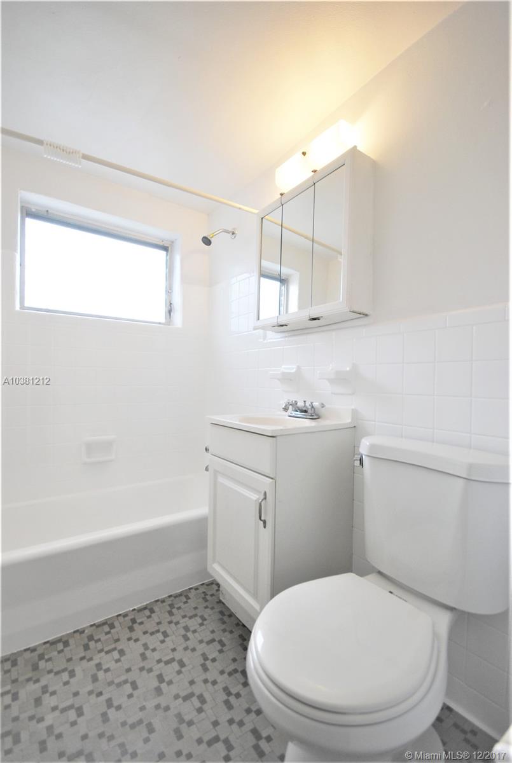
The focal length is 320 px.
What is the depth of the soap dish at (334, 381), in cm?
134.0
